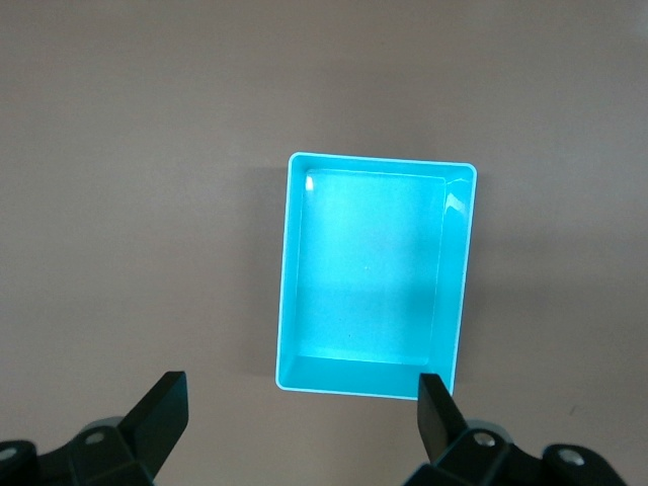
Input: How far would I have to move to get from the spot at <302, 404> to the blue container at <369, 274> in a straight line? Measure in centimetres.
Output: 24.2 cm.
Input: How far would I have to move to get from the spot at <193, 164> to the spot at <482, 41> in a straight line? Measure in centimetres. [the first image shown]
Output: 47.4 cm.
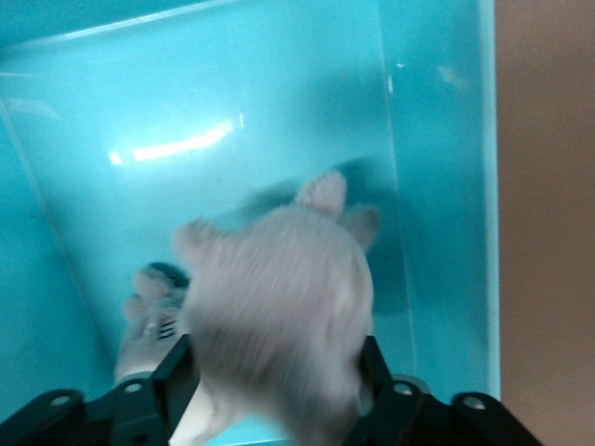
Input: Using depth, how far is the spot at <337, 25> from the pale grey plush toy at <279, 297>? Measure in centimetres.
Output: 14.6 cm.
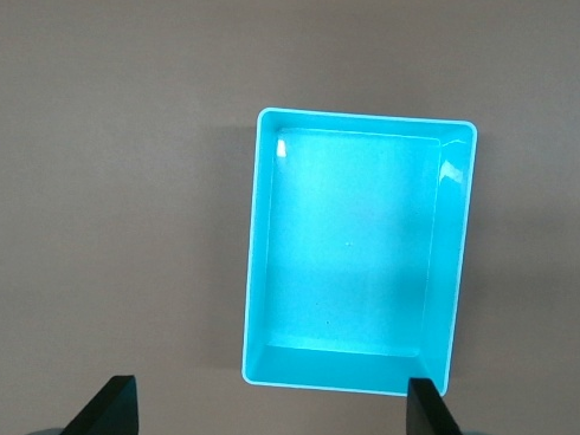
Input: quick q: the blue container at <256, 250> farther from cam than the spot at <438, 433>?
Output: Yep.
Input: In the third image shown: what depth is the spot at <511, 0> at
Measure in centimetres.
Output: 58.0 cm.
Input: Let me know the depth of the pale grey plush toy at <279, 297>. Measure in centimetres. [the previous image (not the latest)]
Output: 14.3 cm.
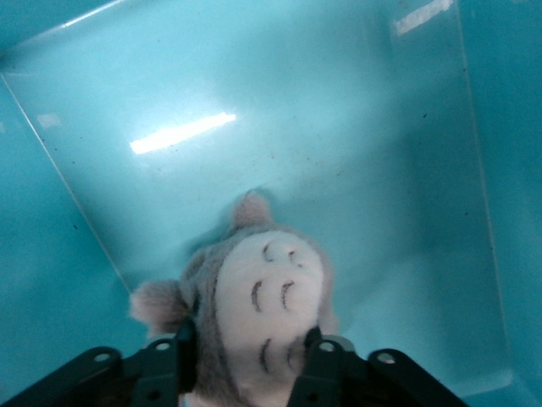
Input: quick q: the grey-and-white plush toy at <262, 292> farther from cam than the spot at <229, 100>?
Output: Nope.
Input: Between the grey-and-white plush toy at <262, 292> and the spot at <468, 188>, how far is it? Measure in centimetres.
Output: 13.1 cm.
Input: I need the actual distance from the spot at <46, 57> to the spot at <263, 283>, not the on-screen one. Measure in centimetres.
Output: 15.4 cm.
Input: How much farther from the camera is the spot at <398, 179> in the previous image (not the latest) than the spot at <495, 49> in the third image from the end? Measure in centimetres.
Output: 41.7 cm.
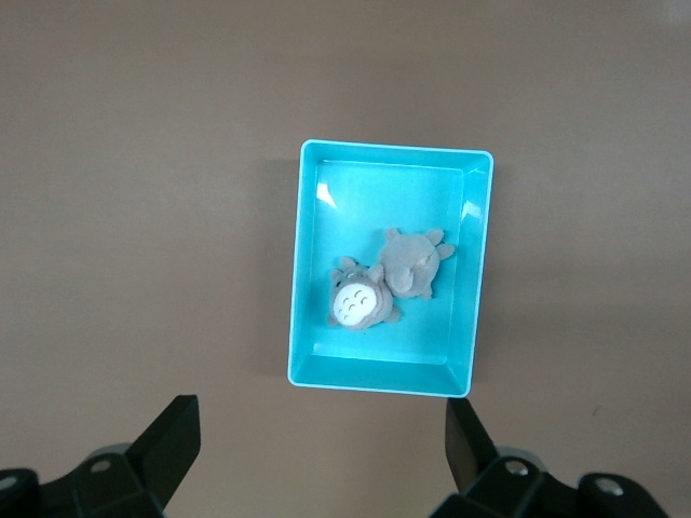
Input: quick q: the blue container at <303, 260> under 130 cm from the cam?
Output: Yep.
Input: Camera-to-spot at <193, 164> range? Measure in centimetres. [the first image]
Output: 61.0 cm.
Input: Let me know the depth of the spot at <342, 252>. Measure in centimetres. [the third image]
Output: 62.2 cm.
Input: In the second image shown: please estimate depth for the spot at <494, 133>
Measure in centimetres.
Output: 11.0 cm.
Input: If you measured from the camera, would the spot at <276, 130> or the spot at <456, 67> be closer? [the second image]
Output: The spot at <456, 67>.
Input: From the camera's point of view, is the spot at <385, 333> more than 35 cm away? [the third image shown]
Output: Yep.
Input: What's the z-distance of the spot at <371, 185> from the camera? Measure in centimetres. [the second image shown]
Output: 21.7 cm.
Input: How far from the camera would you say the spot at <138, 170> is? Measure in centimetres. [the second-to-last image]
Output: 18.0 cm.
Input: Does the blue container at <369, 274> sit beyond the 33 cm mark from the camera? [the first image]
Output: Yep.
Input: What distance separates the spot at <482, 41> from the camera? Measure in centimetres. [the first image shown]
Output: 57.9 cm.
